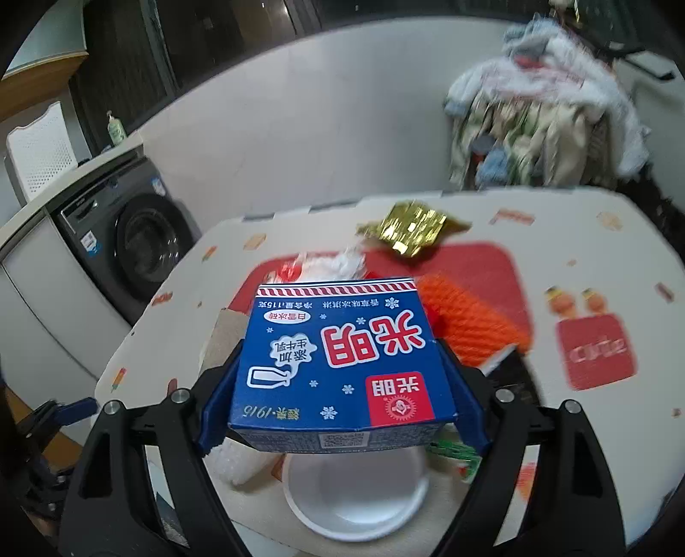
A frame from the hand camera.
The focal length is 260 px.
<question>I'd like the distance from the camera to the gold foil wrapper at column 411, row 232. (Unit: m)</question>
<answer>0.336 m</answer>
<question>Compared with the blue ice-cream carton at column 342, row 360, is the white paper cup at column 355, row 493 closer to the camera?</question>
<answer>No</answer>
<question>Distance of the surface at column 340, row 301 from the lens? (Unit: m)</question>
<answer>0.124 m</answer>
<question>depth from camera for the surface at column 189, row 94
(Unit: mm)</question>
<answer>811 mm</answer>
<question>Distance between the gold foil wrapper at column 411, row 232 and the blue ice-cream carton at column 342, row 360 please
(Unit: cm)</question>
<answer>27.1 cm</answer>
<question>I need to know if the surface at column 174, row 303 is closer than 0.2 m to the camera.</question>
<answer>No</answer>
